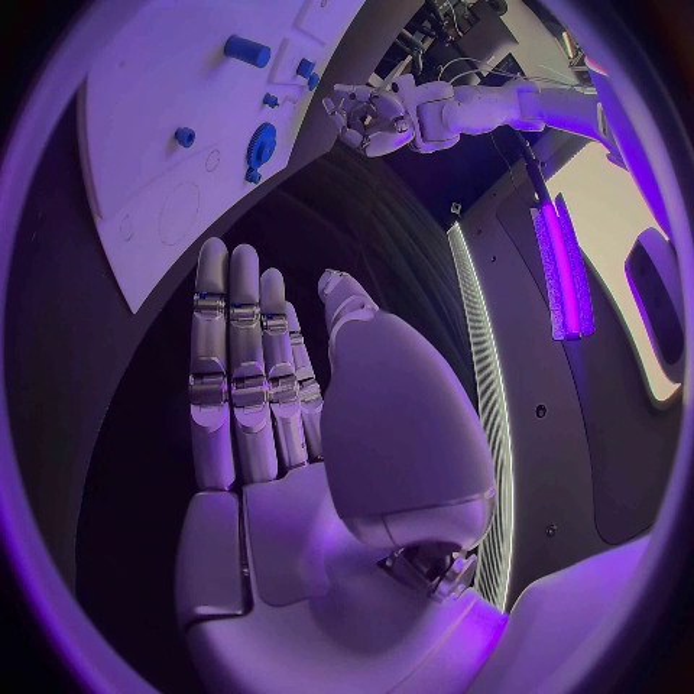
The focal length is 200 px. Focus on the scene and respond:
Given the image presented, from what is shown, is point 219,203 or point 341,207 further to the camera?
point 341,207

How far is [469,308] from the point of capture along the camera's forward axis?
1769 millimetres

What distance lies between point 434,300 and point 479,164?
6.694 feet

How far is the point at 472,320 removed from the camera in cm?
169.5

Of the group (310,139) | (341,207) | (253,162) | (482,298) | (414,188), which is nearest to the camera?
(253,162)

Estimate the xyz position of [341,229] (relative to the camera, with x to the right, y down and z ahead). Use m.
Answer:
(0.001, -0.483, 0.928)

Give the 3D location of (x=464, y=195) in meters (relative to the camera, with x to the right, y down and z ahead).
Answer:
(1.761, -1.739, 2.147)

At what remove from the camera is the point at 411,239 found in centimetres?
150.4

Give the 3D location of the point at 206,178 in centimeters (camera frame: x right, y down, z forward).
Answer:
(-16.4, -16.3, 16.7)

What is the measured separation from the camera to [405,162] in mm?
2079

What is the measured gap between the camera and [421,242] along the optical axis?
1.64 m

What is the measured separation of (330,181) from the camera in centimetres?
102.7

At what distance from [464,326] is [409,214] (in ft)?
3.43

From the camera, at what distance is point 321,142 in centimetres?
50.9

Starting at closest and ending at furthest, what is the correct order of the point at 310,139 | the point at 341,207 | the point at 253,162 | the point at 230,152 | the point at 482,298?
the point at 230,152 < the point at 253,162 < the point at 310,139 < the point at 341,207 < the point at 482,298

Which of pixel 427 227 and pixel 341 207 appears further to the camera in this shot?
pixel 427 227

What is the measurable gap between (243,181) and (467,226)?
2984mm

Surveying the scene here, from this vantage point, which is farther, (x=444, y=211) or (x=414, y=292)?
(x=444, y=211)

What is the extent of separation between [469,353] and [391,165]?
7.053 feet

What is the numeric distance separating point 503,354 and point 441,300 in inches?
25.96

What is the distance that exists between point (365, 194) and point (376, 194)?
0.671ft

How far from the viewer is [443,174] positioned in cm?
204.8

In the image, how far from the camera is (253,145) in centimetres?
20.5
